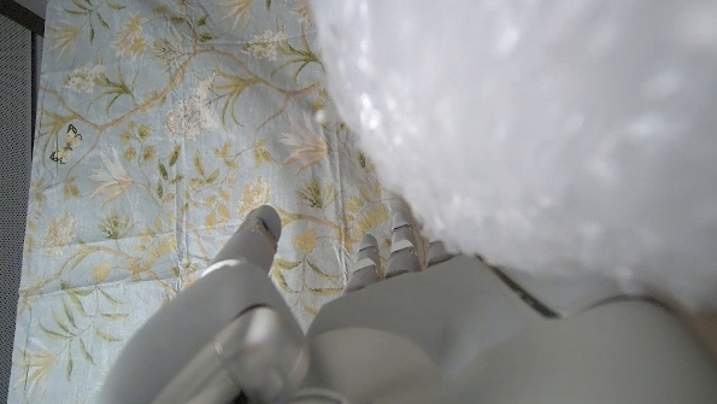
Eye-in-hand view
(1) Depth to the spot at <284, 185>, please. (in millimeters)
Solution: 521 millimeters
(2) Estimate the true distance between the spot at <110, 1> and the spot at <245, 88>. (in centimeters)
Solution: 42.1 centimeters
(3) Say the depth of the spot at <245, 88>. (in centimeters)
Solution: 57.7 centimeters
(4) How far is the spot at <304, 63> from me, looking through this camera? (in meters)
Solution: 0.597 meters
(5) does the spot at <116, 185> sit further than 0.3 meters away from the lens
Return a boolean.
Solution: True
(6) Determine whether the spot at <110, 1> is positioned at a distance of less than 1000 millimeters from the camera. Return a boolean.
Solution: True
